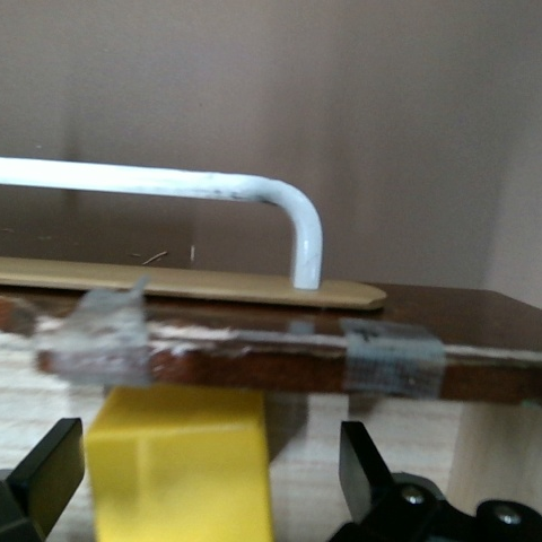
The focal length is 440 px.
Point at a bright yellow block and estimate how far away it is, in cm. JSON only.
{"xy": [177, 454], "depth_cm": 11.9}
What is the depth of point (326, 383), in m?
0.095
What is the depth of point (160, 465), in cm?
12.0
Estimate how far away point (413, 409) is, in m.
0.171
